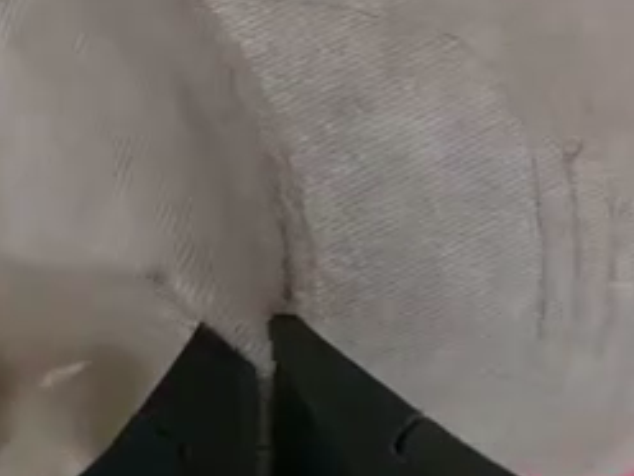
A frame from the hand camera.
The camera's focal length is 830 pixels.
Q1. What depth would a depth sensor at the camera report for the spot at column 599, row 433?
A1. Maybe 149 millimeters.

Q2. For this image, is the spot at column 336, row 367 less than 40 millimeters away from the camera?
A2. no

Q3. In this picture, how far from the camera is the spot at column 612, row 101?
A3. It's 137 millimeters away.

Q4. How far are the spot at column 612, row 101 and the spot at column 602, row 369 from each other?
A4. About 44 millimeters apart.

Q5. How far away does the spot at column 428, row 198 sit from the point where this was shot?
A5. 131 millimeters, roughly.

